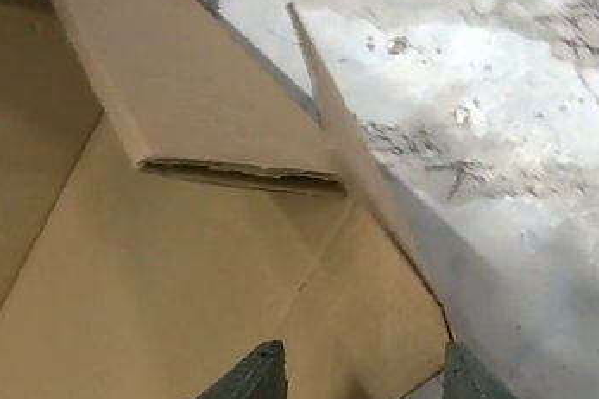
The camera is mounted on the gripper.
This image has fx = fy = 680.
Would moving the gripper 10 inches in its pointing direction leave it still before the cardboard seen at (56, 291)? Yes or no?
no
Should the TCP slide left or right to align with the cardboard seen at (56, 291)? Tell me briefly.
Left, no doubt.
